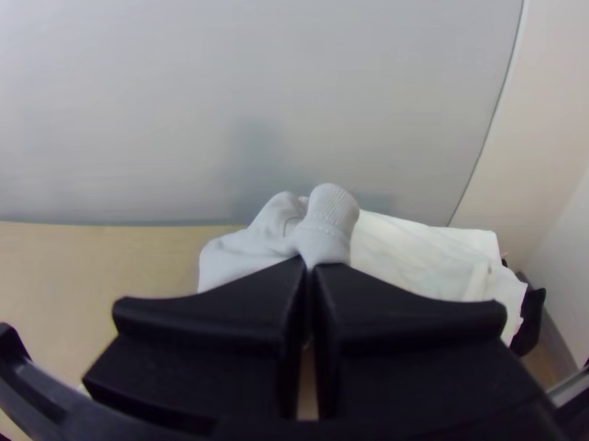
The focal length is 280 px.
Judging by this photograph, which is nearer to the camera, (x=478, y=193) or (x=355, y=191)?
(x=355, y=191)

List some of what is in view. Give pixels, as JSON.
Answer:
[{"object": "shirt", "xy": [325, 224]}]

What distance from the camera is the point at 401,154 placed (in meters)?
0.551

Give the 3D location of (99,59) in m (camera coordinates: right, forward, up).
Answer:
(-0.319, 0.311, 0.242)

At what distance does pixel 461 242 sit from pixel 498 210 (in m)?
0.675

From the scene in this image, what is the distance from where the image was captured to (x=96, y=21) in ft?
0.873

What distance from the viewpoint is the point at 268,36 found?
0.353m

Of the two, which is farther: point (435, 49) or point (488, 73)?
point (488, 73)

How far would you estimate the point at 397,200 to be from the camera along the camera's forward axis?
0.643m

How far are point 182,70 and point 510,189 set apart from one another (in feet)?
3.073

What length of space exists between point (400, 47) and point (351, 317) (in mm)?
496

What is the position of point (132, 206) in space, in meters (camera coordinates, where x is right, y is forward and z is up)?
(-0.338, 0.515, 0.021)

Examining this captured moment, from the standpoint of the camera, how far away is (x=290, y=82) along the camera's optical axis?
0.412 metres

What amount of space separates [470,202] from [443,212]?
3.73 inches

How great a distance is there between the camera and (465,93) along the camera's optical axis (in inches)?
18.44

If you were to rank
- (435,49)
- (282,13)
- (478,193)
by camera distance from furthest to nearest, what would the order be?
1. (478,193)
2. (435,49)
3. (282,13)

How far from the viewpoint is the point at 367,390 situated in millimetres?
34

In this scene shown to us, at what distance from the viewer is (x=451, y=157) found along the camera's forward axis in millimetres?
581
